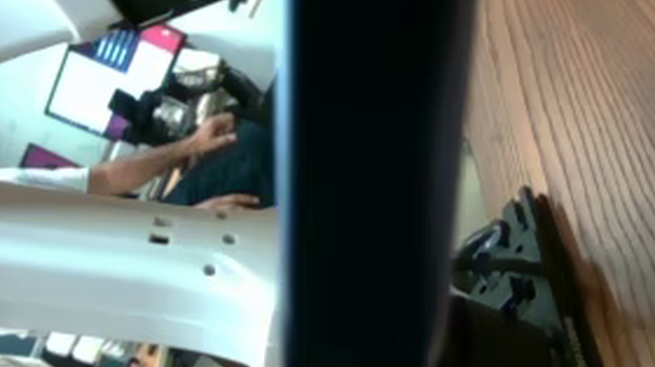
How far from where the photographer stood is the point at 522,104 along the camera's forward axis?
1.967 ft

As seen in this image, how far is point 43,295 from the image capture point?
1.059 ft

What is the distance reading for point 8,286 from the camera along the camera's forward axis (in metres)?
0.320

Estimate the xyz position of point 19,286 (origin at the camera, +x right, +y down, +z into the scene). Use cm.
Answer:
(-12.6, 4.3, 32.0)

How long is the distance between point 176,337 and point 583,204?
0.269 metres

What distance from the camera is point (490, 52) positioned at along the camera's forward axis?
2.299 feet

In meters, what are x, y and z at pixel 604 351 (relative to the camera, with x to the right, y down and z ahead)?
(0.150, 0.091, 0.395)

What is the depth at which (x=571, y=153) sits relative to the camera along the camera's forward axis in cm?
50.6

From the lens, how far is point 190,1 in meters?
0.221

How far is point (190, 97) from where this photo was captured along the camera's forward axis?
9.891ft

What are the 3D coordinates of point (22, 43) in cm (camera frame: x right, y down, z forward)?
(-9.1, -4.2, 23.9)

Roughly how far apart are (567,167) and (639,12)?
0.370ft

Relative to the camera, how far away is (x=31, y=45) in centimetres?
24.0

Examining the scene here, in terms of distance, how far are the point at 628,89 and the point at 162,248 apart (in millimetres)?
314

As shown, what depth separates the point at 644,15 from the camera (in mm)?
491
